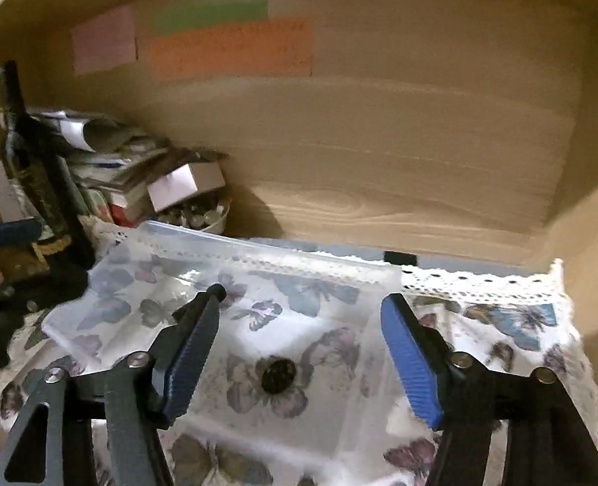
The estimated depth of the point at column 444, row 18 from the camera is 21.6 centimetres.
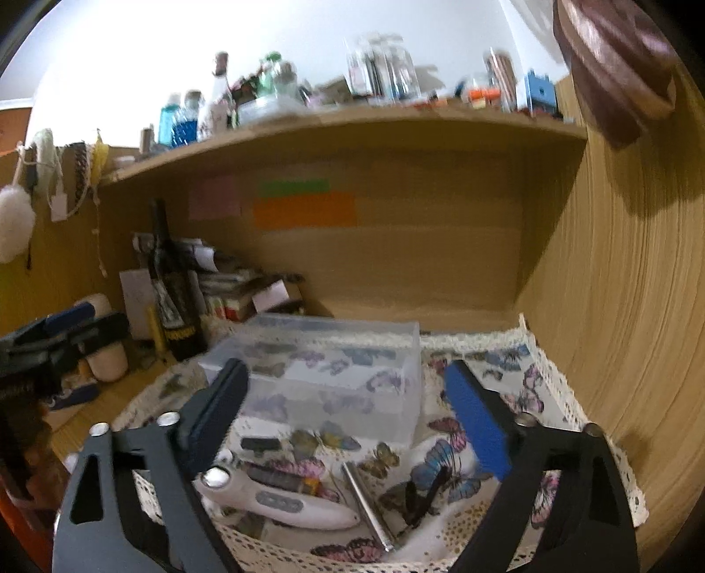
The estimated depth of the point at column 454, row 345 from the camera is 43.7 centimetres.
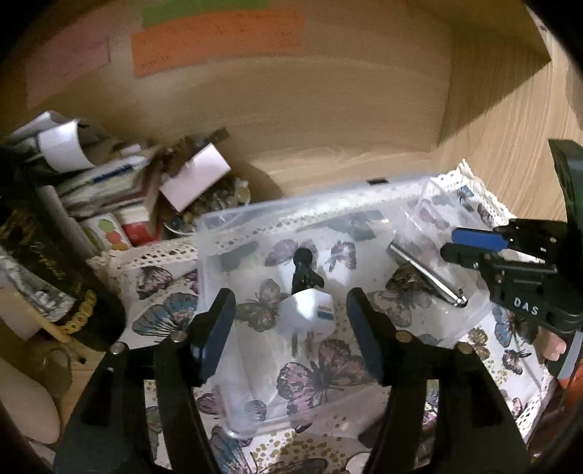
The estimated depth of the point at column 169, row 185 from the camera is 19.7 centimetres.
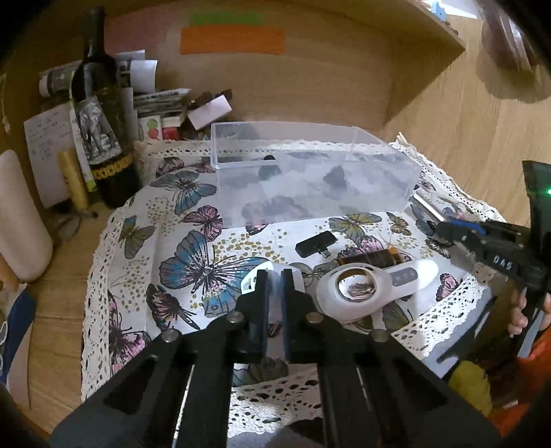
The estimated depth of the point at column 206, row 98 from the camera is 30.3 centimetres.
